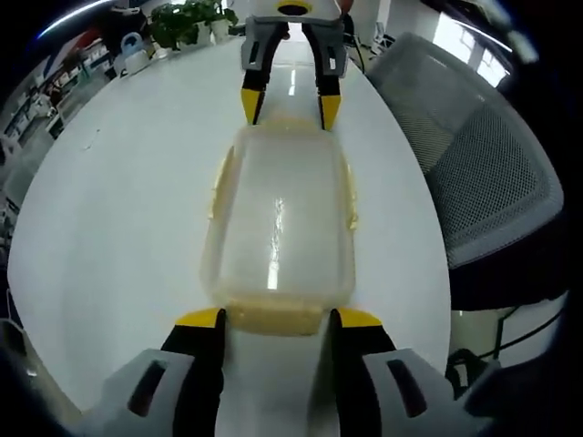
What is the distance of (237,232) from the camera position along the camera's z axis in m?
0.145

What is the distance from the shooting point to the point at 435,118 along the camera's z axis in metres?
0.200

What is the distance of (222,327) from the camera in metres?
0.090

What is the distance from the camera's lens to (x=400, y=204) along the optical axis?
0.162 metres

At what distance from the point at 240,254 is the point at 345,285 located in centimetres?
8.0

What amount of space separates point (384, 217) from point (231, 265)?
0.132 m

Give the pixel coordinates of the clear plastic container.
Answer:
(278, 223)

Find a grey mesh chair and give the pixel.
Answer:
(474, 174)

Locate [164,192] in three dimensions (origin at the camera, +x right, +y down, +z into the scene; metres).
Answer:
(-0.121, -0.027, 0.161)

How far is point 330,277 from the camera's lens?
0.424ft

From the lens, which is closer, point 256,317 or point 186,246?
point 256,317

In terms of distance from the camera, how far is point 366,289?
0.127m

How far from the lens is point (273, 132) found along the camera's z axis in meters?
0.196

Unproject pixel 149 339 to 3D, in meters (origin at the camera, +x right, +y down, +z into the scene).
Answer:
(-0.109, 0.095, 0.101)

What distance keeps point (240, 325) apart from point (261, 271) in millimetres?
41

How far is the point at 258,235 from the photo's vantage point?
14.1cm

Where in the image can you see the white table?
(119, 209)

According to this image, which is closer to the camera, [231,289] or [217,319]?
[217,319]

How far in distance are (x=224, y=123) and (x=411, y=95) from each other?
0.324m

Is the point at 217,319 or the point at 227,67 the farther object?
the point at 227,67
